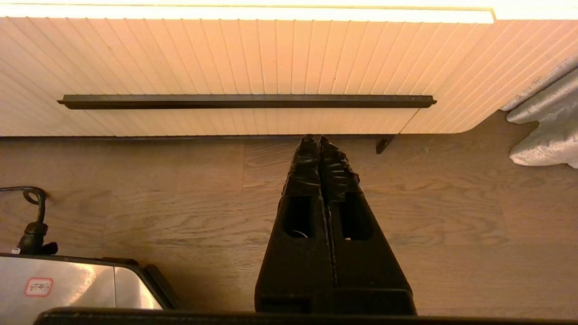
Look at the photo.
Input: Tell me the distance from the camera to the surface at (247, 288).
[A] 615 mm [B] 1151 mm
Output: [A]
